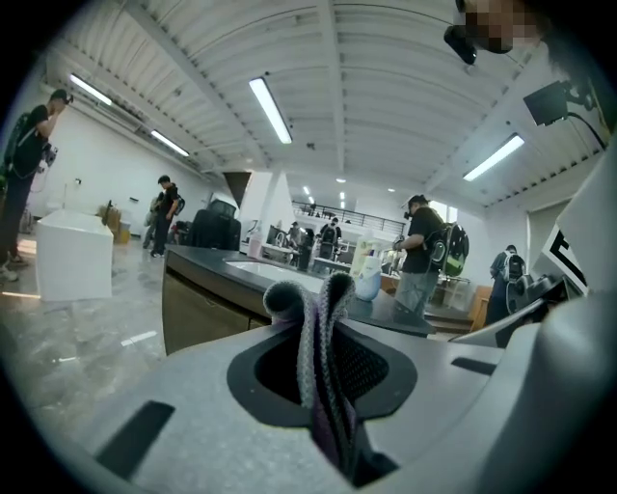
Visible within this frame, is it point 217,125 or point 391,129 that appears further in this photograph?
point 217,125

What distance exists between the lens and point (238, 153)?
10.713 feet

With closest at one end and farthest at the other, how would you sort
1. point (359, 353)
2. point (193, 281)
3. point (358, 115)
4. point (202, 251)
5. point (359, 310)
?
point (359, 353), point (359, 310), point (193, 281), point (202, 251), point (358, 115)

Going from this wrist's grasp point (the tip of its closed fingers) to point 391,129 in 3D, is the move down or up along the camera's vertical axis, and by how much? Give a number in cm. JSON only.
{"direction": "up", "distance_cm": 183.9}

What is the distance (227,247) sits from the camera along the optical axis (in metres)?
1.517

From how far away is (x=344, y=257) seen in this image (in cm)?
343.9

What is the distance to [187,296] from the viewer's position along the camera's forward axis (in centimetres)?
34.8

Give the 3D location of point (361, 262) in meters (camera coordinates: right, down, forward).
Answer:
(0.208, 0.070, 0.627)

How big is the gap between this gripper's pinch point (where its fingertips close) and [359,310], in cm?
21.5

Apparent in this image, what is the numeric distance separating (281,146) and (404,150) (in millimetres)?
2473

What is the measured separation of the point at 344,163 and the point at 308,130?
3.593 ft

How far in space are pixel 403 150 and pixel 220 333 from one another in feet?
10.269

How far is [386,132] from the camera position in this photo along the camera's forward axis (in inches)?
71.10

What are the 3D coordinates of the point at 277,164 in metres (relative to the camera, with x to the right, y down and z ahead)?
(-0.932, -2.090, 3.348)

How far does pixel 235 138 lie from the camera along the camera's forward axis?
262.4cm

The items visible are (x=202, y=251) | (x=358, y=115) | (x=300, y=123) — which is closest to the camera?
(x=202, y=251)

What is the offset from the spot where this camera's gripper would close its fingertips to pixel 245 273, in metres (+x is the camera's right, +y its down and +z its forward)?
(-0.194, 0.018, 0.261)

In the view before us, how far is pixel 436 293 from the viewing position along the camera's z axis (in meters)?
3.405

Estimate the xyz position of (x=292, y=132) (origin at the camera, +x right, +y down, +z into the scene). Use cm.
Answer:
(-40.5, -216.1, 232.9)

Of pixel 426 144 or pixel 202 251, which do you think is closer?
pixel 202 251

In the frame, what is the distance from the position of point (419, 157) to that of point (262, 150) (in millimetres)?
3343

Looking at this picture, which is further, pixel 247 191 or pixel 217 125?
pixel 247 191

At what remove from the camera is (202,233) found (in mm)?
1252

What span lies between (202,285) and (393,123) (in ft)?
8.843

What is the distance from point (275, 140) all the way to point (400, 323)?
3.520 m

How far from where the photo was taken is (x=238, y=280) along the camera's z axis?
0.315m

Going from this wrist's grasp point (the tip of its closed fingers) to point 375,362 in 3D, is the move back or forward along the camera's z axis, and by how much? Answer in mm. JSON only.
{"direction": "back", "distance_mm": 51}
